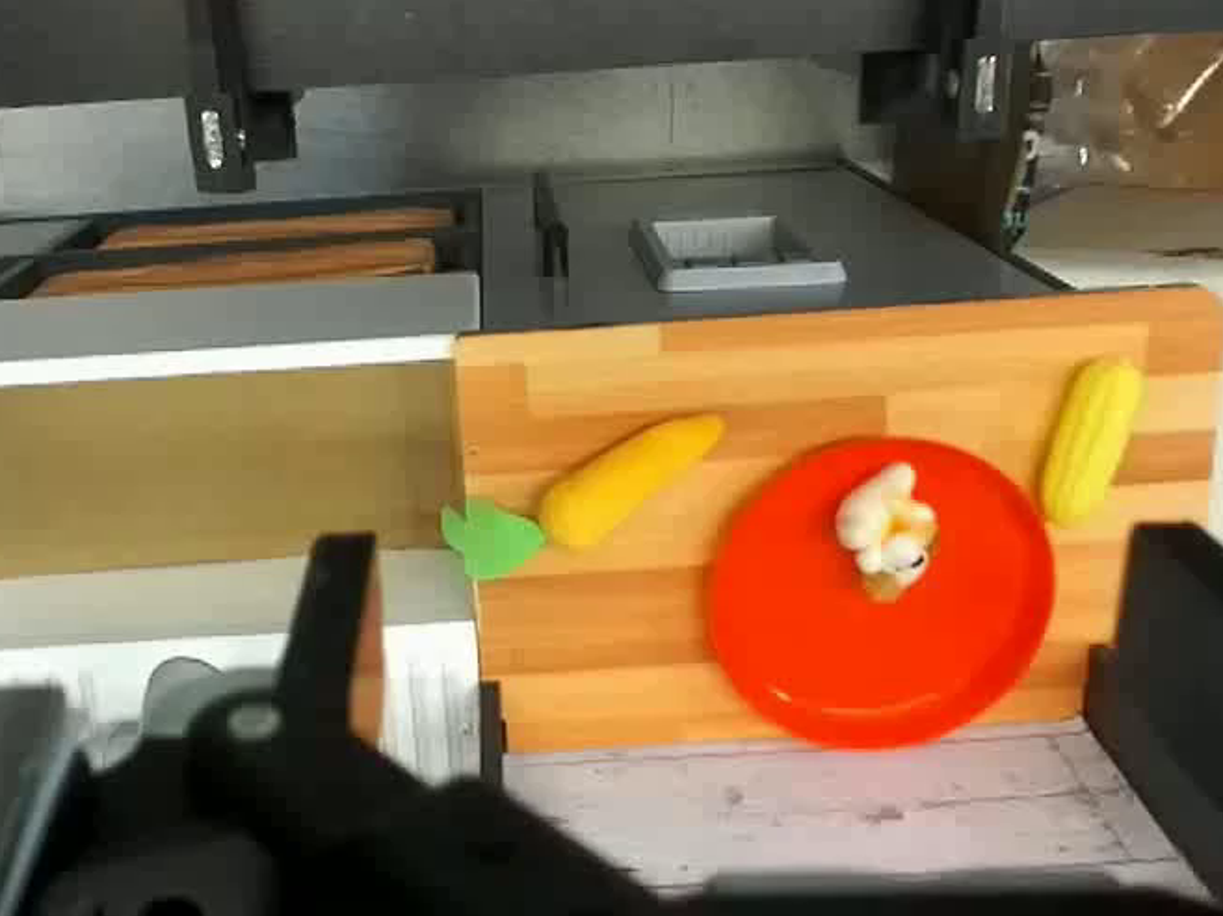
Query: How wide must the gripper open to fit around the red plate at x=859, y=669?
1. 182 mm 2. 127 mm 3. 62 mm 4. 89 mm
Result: 1. 182 mm
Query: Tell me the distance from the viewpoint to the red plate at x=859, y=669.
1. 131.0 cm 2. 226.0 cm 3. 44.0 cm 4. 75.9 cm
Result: 4. 75.9 cm
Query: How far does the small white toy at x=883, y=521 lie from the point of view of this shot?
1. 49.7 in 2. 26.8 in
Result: 2. 26.8 in
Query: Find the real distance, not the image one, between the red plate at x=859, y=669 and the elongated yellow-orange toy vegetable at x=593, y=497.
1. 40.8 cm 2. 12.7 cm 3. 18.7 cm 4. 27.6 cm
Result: 3. 18.7 cm
